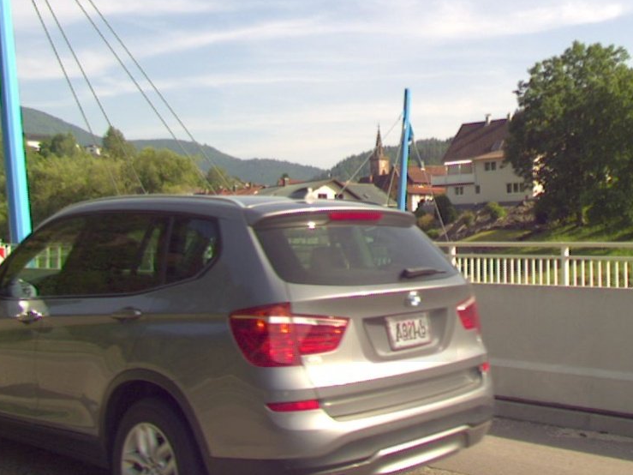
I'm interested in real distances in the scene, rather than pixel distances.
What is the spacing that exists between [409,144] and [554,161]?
15.9m

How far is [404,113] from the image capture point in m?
68.7

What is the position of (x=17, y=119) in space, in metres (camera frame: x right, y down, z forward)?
(-10.63, -4.16, 31.75)

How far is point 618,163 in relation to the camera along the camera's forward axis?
69824 millimetres

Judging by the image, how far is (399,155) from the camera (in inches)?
2709

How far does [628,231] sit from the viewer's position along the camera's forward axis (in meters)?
77.0

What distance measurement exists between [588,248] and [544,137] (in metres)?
10.6

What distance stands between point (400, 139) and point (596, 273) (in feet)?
218

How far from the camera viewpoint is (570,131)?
250ft

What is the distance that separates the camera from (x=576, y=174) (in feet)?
241

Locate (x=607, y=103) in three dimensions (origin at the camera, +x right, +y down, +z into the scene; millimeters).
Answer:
(24282, -10813, 68786)

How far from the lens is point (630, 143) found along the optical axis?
67.9 meters

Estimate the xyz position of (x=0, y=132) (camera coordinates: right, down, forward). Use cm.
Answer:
(-1112, -366, 3145)

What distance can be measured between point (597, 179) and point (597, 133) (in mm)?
3850

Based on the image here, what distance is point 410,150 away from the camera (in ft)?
226

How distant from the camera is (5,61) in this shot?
31553 mm
